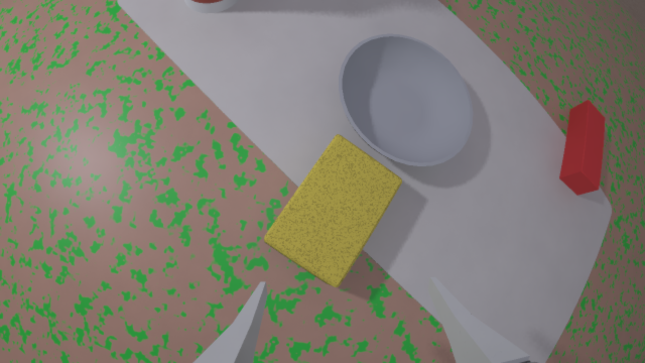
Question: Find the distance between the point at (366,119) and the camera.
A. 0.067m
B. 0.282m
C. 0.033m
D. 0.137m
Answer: B.

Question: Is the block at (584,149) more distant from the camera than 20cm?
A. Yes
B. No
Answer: A.

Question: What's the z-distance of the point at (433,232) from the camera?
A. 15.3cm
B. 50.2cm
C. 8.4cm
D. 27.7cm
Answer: D.

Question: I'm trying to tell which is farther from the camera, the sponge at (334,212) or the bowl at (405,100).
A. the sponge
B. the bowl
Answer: B.

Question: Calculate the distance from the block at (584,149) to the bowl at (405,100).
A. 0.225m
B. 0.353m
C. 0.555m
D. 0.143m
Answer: A.

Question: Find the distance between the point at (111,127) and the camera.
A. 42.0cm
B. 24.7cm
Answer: B.

